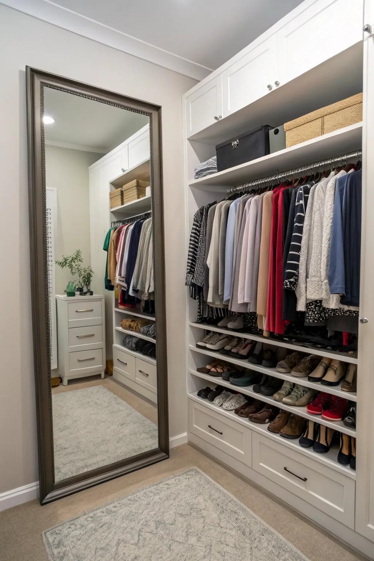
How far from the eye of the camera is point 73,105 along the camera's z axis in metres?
2.05

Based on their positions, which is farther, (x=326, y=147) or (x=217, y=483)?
(x=217, y=483)

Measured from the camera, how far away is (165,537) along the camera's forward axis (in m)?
1.68

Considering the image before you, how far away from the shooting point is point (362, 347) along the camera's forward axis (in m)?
1.50

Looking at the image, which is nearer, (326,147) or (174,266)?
(326,147)

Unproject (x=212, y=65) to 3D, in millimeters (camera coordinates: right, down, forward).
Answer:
(191, -1591, 2559)

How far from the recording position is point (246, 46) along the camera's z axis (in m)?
2.01

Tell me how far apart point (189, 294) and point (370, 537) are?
166 cm

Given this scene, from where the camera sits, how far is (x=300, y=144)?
1.74 meters

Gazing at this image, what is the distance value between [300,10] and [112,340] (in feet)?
6.79

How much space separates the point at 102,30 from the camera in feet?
7.00

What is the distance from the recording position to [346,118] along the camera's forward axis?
61.7 inches

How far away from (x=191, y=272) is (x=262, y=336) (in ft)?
2.17

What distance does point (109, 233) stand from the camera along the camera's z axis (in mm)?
2211

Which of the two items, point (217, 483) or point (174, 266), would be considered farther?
point (174, 266)

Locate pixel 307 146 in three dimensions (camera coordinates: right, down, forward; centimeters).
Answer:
(60, -66, 171)

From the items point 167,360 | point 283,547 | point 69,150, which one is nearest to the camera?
point 283,547

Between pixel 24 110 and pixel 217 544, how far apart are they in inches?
95.9

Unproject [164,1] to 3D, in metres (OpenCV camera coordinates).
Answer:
(-0.12, -1.55, 1.92)

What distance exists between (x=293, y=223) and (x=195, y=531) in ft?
5.25

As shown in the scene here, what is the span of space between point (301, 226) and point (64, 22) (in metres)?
1.81

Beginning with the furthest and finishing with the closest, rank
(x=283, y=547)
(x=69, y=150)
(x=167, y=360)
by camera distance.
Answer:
1. (x=167, y=360)
2. (x=69, y=150)
3. (x=283, y=547)

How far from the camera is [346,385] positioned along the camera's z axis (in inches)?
64.7
